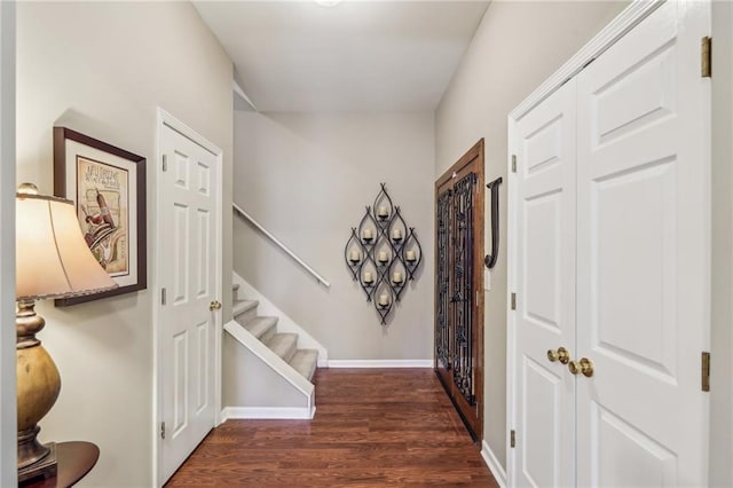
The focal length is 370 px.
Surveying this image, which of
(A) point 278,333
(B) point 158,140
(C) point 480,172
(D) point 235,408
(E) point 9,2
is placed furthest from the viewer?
(A) point 278,333

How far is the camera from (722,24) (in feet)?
2.64

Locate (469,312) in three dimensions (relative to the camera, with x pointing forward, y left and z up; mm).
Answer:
(2693, -748, -497)

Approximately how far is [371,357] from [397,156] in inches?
89.0

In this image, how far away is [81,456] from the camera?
1141 mm

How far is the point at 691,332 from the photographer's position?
0.88m

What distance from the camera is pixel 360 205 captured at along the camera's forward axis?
4105 millimetres

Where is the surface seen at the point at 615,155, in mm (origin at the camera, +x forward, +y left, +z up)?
(1137, -767, 273)

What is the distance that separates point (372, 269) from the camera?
161 inches

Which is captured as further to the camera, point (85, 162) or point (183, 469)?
point (183, 469)

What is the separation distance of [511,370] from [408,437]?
1.05 m

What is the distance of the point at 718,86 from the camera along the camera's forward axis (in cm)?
81

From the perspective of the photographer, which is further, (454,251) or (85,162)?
(454,251)

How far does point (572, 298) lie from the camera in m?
1.37

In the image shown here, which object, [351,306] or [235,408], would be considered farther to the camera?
[351,306]

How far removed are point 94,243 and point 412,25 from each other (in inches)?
87.2

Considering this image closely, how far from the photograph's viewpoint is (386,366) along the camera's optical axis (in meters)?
4.08

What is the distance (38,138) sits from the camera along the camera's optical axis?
124 cm

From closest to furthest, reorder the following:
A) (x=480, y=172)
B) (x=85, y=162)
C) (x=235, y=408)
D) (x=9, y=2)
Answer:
1. (x=9, y=2)
2. (x=85, y=162)
3. (x=480, y=172)
4. (x=235, y=408)

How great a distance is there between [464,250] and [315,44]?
1859mm

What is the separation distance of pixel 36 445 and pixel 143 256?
3.08 feet

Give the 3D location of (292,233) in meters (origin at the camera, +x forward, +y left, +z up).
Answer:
(4.11, 0.82, 0.12)

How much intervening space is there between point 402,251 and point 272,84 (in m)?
2.11
